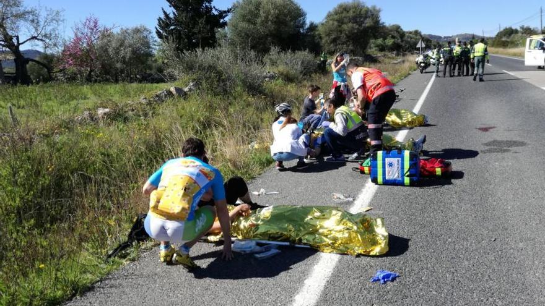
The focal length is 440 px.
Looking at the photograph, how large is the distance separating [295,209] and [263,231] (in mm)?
430

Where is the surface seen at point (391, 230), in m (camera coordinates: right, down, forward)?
(1.16, 0.76, 4.30)

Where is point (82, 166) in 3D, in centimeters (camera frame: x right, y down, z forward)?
(-320, 23, 740)

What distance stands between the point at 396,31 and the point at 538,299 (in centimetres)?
7727

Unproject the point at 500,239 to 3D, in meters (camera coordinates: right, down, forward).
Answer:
(2.04, 0.78, 3.94)

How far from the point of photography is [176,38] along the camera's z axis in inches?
1318

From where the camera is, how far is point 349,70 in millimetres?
7145

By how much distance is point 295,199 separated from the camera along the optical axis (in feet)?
18.4

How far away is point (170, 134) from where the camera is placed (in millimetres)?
9602

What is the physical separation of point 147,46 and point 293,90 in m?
12.6

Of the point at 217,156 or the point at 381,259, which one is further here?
the point at 217,156

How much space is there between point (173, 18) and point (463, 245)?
1354 inches

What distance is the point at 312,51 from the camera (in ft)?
124

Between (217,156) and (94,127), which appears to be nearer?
(217,156)

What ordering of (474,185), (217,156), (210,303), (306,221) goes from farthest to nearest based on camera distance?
(217,156)
(474,185)
(306,221)
(210,303)

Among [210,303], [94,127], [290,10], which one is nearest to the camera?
[210,303]

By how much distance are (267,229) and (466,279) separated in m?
1.79

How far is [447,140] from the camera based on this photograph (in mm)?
8414

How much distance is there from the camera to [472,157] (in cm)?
698

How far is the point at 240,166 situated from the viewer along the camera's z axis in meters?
7.43

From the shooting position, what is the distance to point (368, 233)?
3967mm

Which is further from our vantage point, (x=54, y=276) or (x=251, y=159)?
(x=251, y=159)

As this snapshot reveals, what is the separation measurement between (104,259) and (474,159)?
555cm
